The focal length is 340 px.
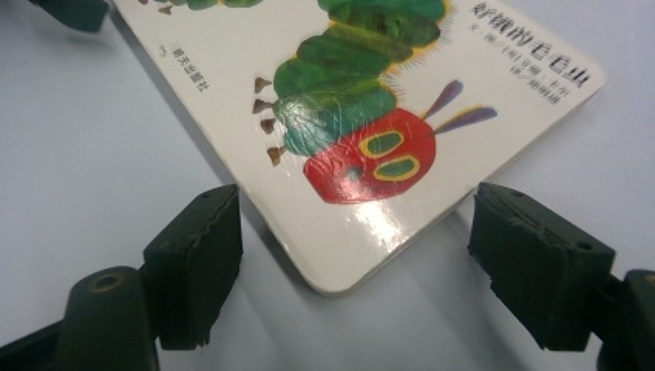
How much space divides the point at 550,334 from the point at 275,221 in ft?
0.280

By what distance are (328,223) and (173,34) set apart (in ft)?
0.420

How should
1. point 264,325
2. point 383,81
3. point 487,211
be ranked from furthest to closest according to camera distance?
point 383,81, point 264,325, point 487,211

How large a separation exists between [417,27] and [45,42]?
20.0cm

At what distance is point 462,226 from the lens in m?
0.127

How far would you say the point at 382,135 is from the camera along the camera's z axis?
13.9cm

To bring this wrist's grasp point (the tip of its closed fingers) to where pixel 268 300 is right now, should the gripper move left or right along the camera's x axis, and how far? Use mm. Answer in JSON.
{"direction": "left", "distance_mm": 30}

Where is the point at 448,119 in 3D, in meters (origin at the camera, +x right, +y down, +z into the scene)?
(0.051, -0.028, 0.140)

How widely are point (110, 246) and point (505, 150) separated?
0.529 ft

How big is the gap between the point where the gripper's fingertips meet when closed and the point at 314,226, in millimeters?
21

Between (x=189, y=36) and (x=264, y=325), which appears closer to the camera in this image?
(x=264, y=325)

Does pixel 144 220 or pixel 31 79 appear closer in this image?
pixel 144 220

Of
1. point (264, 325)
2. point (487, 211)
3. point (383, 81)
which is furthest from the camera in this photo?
point (383, 81)

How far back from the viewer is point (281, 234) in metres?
0.127

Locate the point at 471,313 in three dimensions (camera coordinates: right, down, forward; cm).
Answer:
(5.2, 4.5, 11.9)

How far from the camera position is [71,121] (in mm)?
160

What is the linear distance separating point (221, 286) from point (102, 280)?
1.04 inches

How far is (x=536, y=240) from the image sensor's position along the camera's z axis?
0.072 meters

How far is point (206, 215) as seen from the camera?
3.18 inches

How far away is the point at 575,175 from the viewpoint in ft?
0.447

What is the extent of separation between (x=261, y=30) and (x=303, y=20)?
0.84 inches

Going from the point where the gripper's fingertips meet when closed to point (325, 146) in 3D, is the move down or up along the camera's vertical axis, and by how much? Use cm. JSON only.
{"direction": "up", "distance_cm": 2.5}

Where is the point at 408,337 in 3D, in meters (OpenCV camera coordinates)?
(0.029, 0.053, 0.116)

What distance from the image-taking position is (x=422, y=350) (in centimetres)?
11.4

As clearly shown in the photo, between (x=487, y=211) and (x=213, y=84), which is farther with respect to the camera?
(x=213, y=84)

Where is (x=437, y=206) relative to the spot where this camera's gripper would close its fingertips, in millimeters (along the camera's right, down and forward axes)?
(33, -1, 15)

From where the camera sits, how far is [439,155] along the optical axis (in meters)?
0.135
